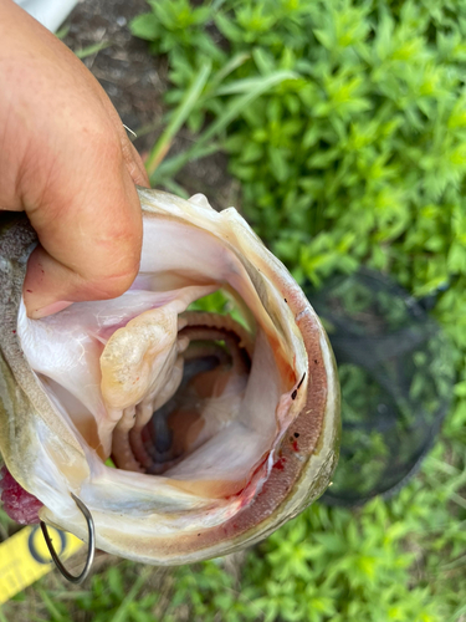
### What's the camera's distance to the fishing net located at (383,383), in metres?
about 0.995 m

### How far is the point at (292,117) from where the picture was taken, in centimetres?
about 84.0 cm

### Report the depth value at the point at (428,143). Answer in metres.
about 0.875 m

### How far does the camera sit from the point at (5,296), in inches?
about 14.4 in

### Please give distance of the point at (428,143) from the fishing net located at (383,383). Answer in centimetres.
about 34.7 cm

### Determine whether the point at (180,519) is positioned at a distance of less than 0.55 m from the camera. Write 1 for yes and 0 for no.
1

